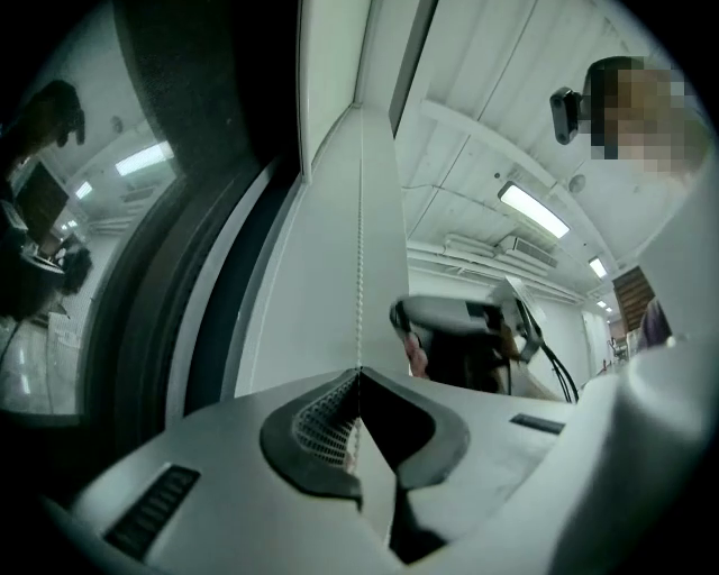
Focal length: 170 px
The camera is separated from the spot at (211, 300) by 185 mm.
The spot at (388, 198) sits 360 mm from the camera.
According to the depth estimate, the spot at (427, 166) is 1369 mm from the camera.
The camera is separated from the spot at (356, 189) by 368 mm.
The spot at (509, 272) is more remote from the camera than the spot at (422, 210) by 337 mm.
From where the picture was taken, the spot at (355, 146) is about 463 mm away.
